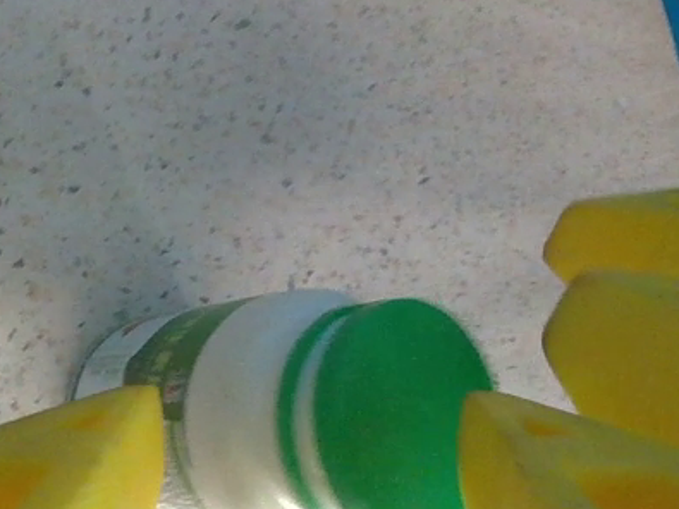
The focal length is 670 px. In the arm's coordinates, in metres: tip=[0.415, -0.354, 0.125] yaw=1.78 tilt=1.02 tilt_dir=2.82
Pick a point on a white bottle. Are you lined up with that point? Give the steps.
White bottle: at (313, 403)
Going straight down, the gripper lands at: (181, 424)
Gap right in the picture: about 0.008 m
Gap up in the picture: about 0.003 m
Picture right, in the arm's axes = (cos(yaw), sin(yaw)) = (cos(1.78), sin(1.78)) = (-0.208, 0.978)
Picture up, in the arm's axes = (-sin(yaw), cos(yaw)) = (-0.978, -0.208)
Move = gap right * picture right + gap up * picture up = 0.008 * (-0.208, 0.978) + 0.003 * (-0.978, -0.208) = (-0.005, 0.007) m
New position = tip + move = (0.415, -0.354) + (-0.005, 0.007) = (0.410, -0.347) m
Length of the move = sqrt((-0.005)^2 + 0.007^2) = 0.009 m
Lined up (within 0.02 m)? 0.009 < 0.02, so yes
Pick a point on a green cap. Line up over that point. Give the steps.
Green cap: at (397, 374)
Going straight down, the gripper lands at: (181, 424)
Gap right in the picture: about 0.019 m
Gap up in the picture: about 0.008 m
Picture right, in the arm's axes = (cos(yaw), sin(yaw)) = (cos(1.78), sin(1.78)) = (-0.208, 0.978)
Picture up, in the arm's axes = (-sin(yaw), cos(yaw)) = (-0.978, -0.208)
Move = gap right * picture right + gap up * picture up = 0.019 * (-0.208, 0.978) + 0.008 * (-0.978, -0.208) = (-0.012, 0.017) m
New position = tip + move = (0.415, -0.354) + (-0.012, 0.017) = (0.403, -0.337) m
Length of the move = sqrt((-0.012)^2 + 0.017^2) = 0.021 m
Lined up before moving (within 0.02 m)? 0.021 >= 0.02, so no
